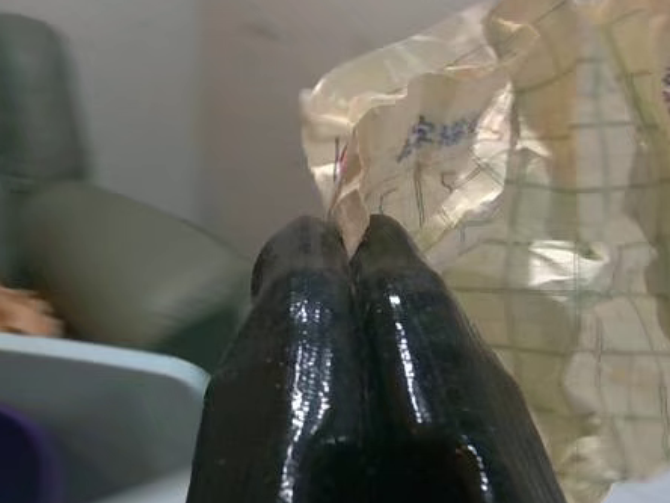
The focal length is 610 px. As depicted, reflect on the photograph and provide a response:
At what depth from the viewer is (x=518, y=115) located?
145 millimetres

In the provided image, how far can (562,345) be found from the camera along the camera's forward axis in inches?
5.60

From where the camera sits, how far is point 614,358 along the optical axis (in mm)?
146

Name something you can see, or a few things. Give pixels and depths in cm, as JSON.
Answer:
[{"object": "crumpled paper", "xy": [559, 231], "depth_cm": 14.8}]

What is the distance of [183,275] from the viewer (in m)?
0.878

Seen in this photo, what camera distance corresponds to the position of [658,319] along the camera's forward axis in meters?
0.150

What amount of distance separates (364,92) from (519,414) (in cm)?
7.1

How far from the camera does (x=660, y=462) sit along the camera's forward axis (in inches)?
5.50

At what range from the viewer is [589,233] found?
5.84 inches

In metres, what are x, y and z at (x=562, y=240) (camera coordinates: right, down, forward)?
(0.053, -0.003, 0.148)

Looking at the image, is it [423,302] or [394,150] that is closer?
[423,302]

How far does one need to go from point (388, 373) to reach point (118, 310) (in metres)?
0.849

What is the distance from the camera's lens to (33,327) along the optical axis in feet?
2.910

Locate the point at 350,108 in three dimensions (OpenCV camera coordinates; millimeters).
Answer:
(3, -26, 111)

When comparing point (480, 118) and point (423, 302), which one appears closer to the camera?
point (423, 302)

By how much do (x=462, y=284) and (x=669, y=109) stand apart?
0.214 ft

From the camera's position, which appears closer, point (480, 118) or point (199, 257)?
point (480, 118)
